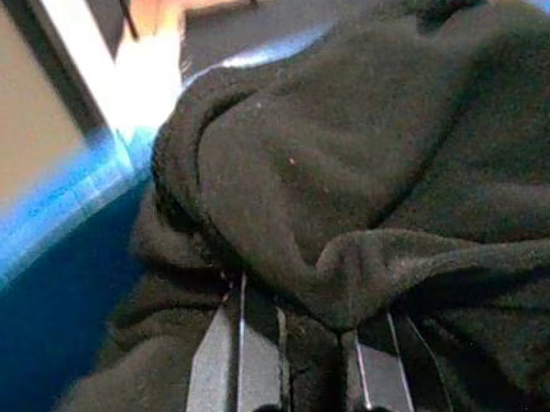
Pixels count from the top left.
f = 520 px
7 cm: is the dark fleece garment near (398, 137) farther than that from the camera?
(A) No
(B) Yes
B
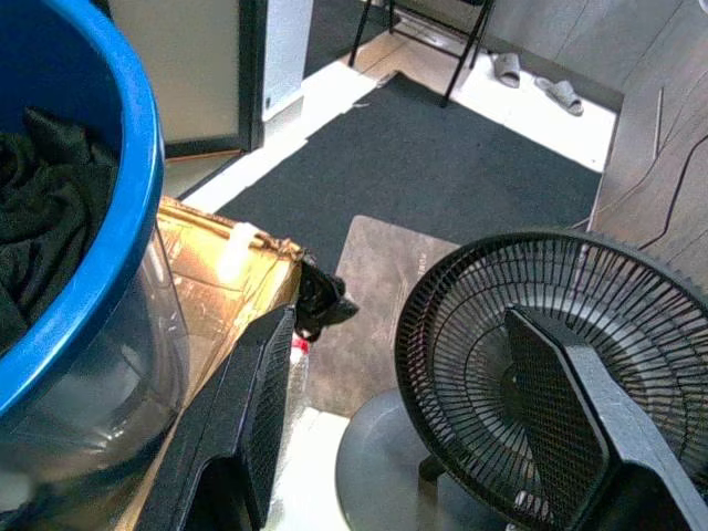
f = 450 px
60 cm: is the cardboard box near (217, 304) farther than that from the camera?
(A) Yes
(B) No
B
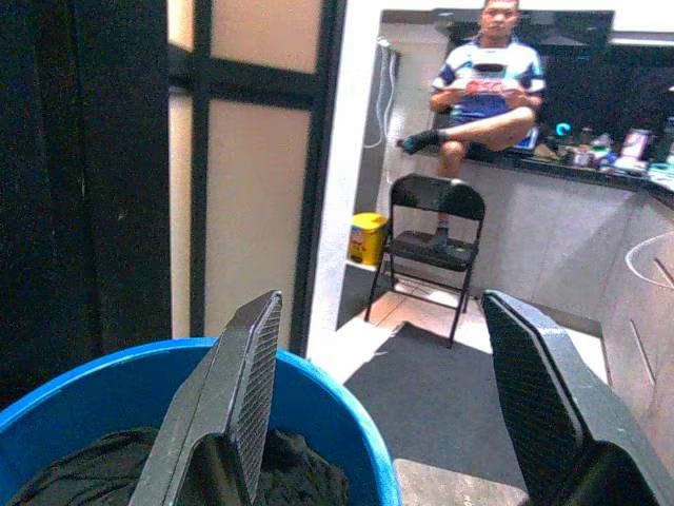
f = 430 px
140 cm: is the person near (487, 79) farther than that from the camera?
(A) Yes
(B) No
A
